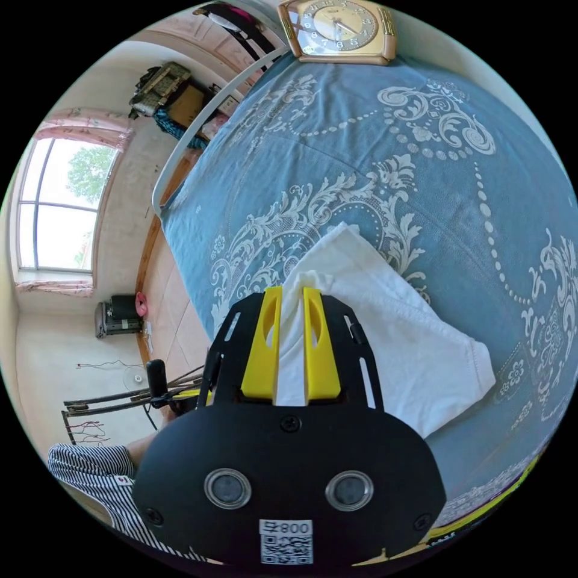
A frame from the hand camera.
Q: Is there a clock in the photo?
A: Yes, there is a clock.
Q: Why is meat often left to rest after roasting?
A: Resting helps the meat hold on to its juices when it is cut.
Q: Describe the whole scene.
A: A wide fisheye view shows a room with a large blue, white-patterned fabric surface that looks like a bed. A black gripper with yellow fingers is over a white cloth lying on it, and a gold-framed clock sits at the far edge. To the left are a bright window, pale walls, a tiled floor and some stored belongings.
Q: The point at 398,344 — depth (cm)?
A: 18.9 cm or so.
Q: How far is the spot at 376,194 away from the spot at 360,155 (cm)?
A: 8.6 cm or so.
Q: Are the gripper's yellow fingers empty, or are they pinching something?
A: They are pinching a piece of white cloth.
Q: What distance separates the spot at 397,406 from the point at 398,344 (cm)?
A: Roughly 9.6 cm in a straight line.
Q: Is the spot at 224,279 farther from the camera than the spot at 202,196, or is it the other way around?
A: The spot at 202,196 is the more distant one.
